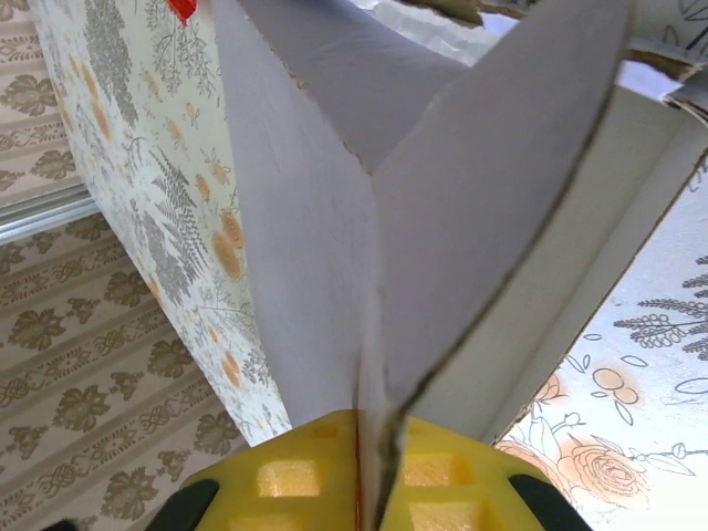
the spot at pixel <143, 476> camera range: 61.3 cm
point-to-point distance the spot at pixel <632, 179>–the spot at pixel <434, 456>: 7.9 cm
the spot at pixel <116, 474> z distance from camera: 60.4 cm
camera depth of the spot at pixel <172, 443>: 64.4 cm
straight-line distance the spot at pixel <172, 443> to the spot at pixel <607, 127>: 70.7 cm
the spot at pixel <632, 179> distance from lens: 10.1 cm
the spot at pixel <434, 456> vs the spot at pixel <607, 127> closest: the spot at pixel <434, 456>
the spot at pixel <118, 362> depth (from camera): 66.8 cm
